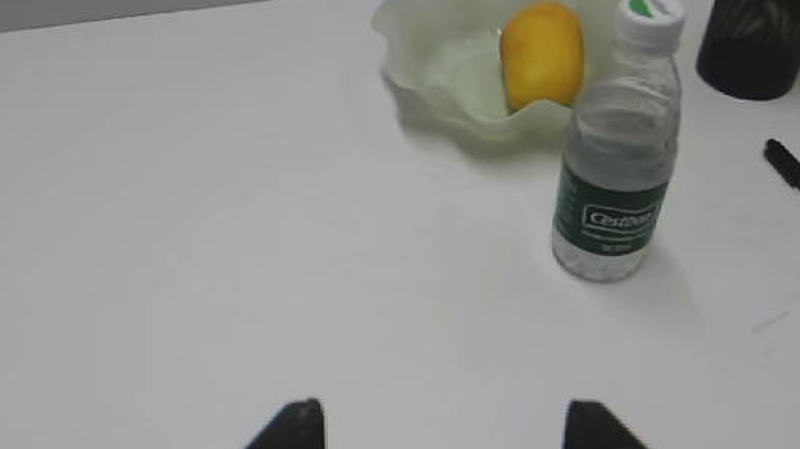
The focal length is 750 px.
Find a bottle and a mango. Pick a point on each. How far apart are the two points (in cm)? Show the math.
Bottle: pixel (619, 150), depth ~ 38.7 cm
Mango: pixel (541, 46), depth ~ 54.7 cm
Difference in the image plane ~ 9.8 cm
Depth difference = 54.7 - 38.7 = 16.0 cm
Straight-line distance = sqrt(difference in the image plane**2 + depth difference**2) = sqrt(9.8**2 + 16.0**2) = 18.8 cm
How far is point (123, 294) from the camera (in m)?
0.446
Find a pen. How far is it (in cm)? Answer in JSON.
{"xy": [783, 161], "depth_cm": 52.8}
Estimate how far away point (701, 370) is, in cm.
41.5
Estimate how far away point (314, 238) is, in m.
0.479
